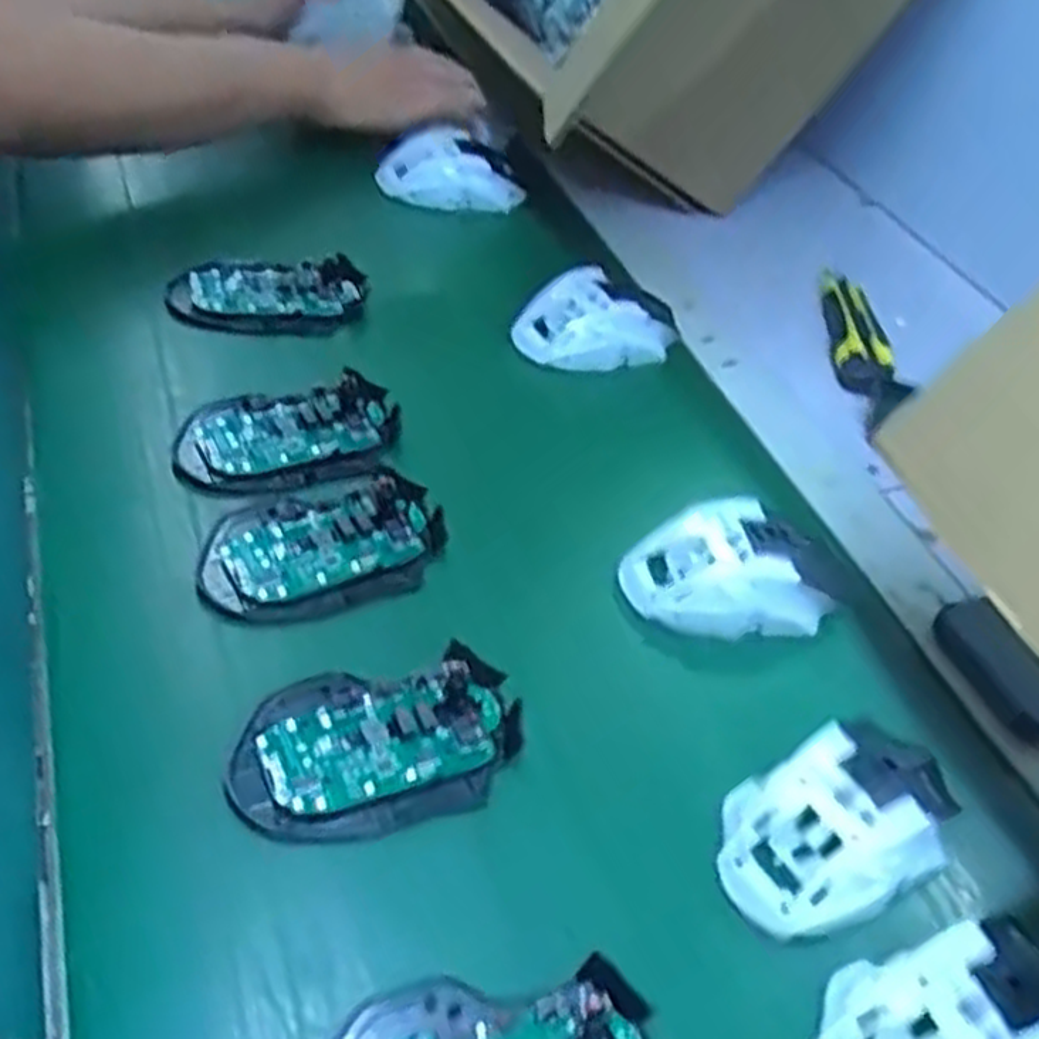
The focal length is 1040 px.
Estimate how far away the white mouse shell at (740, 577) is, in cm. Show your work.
Edges: (617, 583), (831, 570)
Physical size ≈ 10.7 cm
Size in the image = √((831 − 617)² + (583 − 570)²) = 214 px
Depth = focal length × physical size / size in the image = 1040 × 10.7 / 214 = 52.0 cm
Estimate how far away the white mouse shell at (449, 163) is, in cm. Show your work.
Edges: (374, 171), (526, 192)
Physical size ≈ 11.7 cm
Size in the image = √((526 − 374)² + (192 − 171)²) = 153 px
Depth = focal length × physical size / size in the image = 1040 × 11.7 / 153 = 79.5 cm
